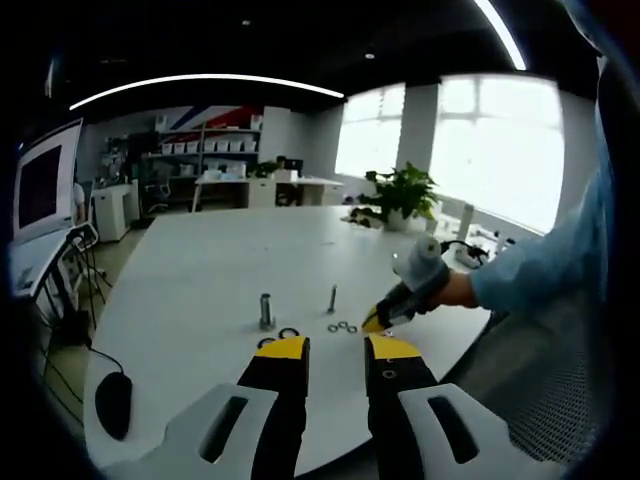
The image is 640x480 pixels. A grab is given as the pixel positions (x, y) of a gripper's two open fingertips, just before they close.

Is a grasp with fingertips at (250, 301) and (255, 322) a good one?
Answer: No

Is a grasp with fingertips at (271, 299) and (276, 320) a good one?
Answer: Yes

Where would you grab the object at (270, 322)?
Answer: [[252, 312], [278, 307]]

